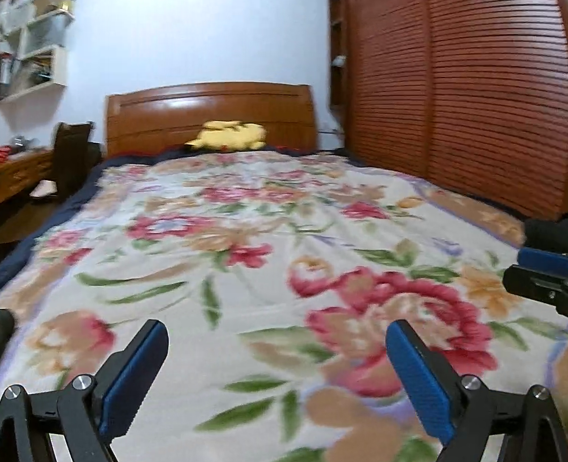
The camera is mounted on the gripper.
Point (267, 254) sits 0.49 metres from the camera.
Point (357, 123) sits 1.47 metres from the camera.
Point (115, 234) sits 0.54 metres from the camera.
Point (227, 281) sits 0.40 metres from the camera.
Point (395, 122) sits 1.18 metres from the camera.
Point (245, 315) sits 0.33 metres from the camera.
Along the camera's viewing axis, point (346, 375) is 0.24 metres out.
